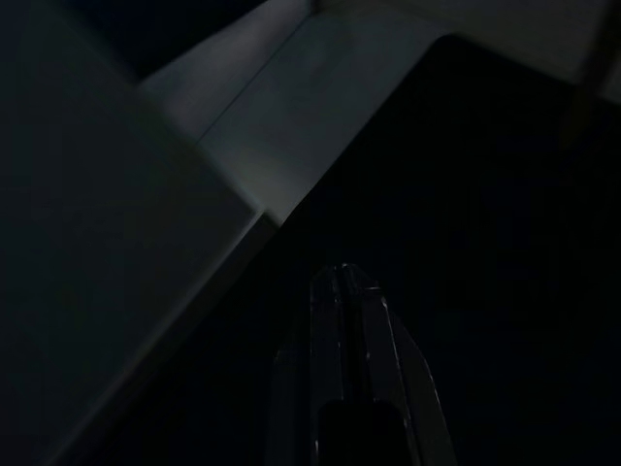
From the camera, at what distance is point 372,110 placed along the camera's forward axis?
0.84 meters

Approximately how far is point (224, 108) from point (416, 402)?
0.96 m

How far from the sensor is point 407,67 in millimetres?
848

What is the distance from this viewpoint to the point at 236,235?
0.74 m

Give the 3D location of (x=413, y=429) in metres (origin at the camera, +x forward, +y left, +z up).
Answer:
(0.064, -0.016, -0.031)

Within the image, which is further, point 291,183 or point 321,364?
point 291,183

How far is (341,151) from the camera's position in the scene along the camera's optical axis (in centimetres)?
82.4

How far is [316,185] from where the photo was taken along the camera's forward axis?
2.671 feet

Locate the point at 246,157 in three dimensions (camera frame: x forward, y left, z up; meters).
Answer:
(0.875, 0.149, 0.173)

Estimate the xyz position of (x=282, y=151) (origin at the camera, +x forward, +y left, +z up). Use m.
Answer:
(0.858, 0.068, 0.182)

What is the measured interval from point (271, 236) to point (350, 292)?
0.71m

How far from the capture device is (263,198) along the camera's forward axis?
82.6cm

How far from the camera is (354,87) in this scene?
0.86m

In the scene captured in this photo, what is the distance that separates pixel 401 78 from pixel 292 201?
13.80 inches

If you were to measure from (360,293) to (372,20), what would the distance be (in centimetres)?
97.0

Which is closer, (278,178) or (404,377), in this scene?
(404,377)

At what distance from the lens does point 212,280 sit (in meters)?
0.75

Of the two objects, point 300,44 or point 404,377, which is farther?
point 300,44

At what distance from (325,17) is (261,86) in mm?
230

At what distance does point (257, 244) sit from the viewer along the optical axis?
774mm
